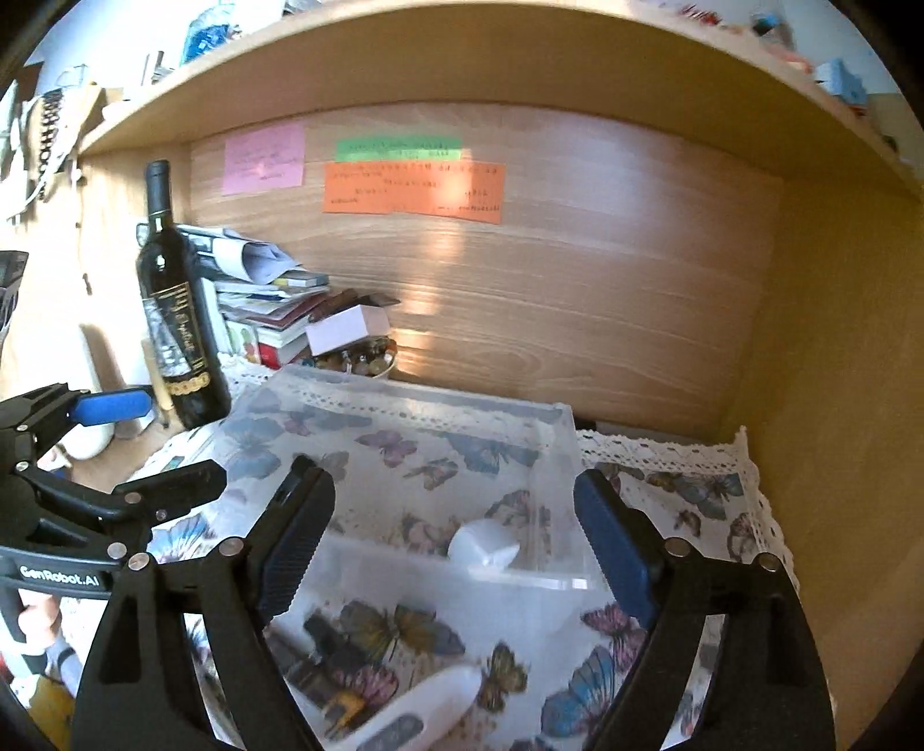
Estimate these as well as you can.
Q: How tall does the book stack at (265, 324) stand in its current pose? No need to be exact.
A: 122 mm
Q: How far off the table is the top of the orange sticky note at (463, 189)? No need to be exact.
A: 238 mm
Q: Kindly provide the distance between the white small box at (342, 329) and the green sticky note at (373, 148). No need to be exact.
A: 202 mm
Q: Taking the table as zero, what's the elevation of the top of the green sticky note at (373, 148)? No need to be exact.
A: 269 mm
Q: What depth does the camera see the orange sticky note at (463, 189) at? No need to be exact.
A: 322 mm
